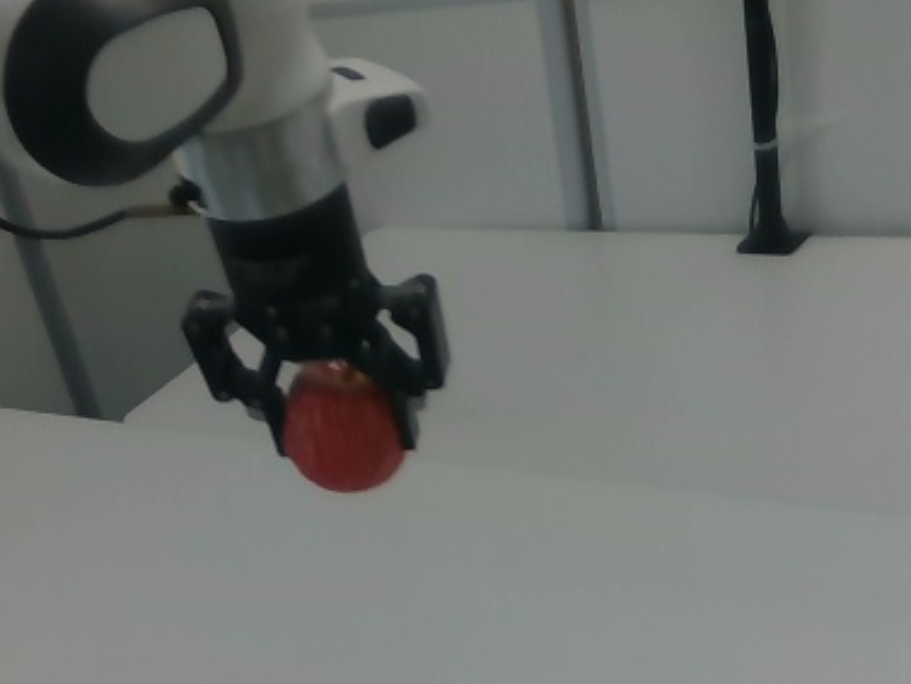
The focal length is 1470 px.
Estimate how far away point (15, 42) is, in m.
0.588
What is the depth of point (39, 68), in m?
0.590
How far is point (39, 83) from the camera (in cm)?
59.2
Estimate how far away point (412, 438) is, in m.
0.845
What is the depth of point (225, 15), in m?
0.636
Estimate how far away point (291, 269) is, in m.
0.744
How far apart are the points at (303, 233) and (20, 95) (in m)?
0.173
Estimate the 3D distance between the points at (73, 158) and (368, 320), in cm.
21.2
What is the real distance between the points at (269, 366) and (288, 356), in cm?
1.2
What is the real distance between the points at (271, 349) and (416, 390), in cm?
8.4
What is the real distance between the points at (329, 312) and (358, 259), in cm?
3.6
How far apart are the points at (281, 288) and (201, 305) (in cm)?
7.9
